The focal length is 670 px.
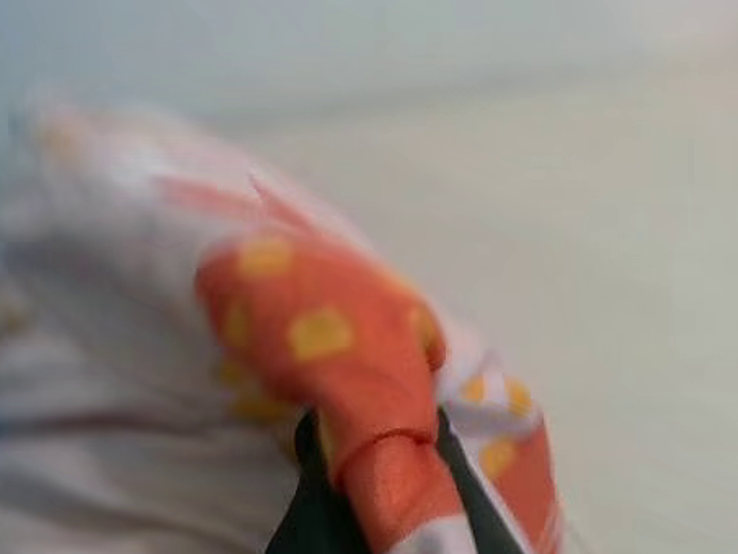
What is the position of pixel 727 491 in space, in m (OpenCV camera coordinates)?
(0.261, 0.156, 0.489)

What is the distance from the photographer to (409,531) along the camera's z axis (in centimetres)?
6.3

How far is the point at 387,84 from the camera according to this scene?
88.3 cm

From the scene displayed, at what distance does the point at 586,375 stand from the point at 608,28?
1.956 ft

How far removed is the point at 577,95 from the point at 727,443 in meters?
0.57

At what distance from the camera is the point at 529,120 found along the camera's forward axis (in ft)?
2.94

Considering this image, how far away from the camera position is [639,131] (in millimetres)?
882

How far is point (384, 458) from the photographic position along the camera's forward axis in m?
0.07

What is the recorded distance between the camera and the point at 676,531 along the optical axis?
1.521 feet

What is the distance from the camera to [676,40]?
40.10 inches

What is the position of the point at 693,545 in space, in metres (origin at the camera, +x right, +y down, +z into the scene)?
(0.222, 0.184, 0.457)

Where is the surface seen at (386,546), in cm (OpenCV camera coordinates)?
(0.2, 2.6, 6.3)

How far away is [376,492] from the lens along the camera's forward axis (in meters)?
0.07

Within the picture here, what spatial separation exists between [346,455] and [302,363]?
0.01 meters

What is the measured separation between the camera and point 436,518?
0.06m
